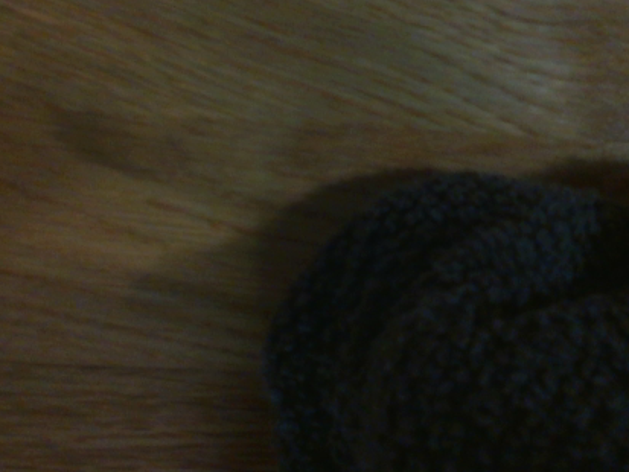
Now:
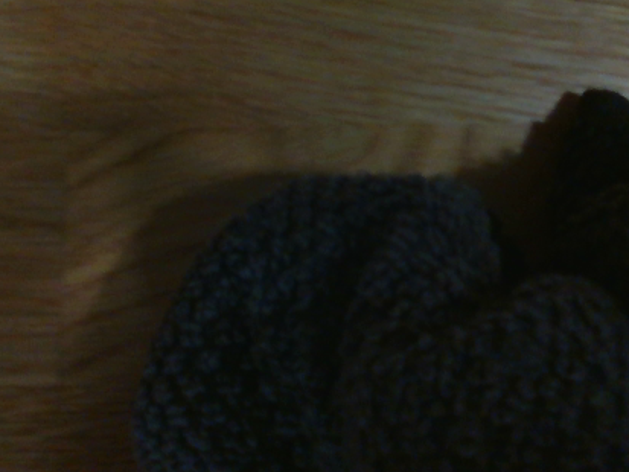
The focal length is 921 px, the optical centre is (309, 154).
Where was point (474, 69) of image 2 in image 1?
out of view
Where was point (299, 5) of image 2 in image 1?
out of view
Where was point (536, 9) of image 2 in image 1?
out of view
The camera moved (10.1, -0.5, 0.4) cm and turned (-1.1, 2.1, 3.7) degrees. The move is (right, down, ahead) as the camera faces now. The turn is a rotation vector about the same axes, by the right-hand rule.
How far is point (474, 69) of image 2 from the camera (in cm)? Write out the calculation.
Match in image 1: out of view, so can't triangulate
Depth by eye ≈ 19.7 cm
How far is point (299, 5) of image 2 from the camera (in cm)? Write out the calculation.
Match in image 1: out of view, so can't triangulate
Depth by eye ≈ 19.6 cm
